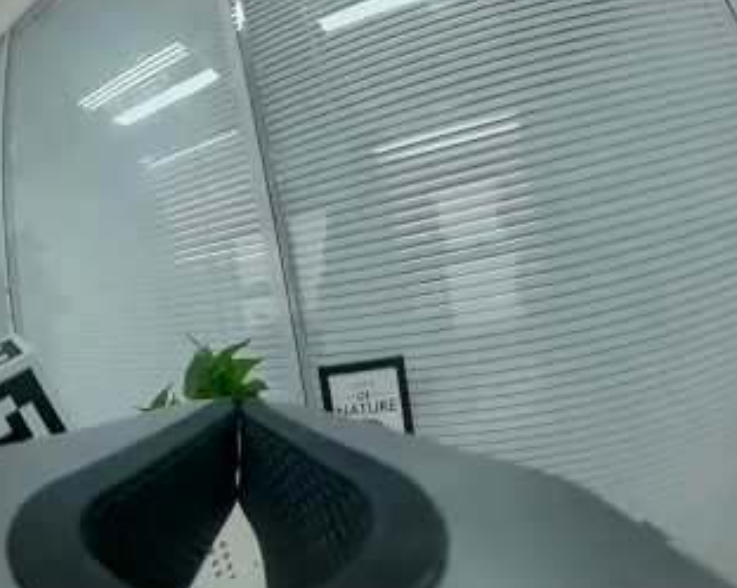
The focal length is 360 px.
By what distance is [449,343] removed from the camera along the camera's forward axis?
0.687m

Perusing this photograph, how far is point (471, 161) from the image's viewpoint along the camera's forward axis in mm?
636

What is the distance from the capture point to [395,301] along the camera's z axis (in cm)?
69.2

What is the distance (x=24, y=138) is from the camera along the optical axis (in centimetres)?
79.3

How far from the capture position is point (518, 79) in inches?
23.63

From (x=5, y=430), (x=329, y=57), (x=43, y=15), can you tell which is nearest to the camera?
(x=5, y=430)

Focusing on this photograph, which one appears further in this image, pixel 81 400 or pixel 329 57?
pixel 81 400

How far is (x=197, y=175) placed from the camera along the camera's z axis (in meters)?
0.713

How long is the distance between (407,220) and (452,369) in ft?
0.936

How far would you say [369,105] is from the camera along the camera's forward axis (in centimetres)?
64.5

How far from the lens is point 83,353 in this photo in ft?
2.737

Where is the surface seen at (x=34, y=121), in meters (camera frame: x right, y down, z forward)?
(-1.132, -0.583, 0.779)

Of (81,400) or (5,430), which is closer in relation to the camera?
(5,430)

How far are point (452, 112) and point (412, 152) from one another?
0.349 feet

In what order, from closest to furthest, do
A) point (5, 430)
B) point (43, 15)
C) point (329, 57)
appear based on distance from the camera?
point (5, 430) < point (329, 57) < point (43, 15)

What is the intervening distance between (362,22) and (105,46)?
0.802 metres

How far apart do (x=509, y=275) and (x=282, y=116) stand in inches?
21.12

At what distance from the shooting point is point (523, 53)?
23.25 inches

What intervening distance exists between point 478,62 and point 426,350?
1.782 feet

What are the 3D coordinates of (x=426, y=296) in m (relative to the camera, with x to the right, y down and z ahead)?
(0.106, 0.005, 0.682)

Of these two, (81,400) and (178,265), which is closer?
(178,265)

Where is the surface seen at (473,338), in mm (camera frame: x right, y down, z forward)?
(191, 82, 680)

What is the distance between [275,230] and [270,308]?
16.4cm
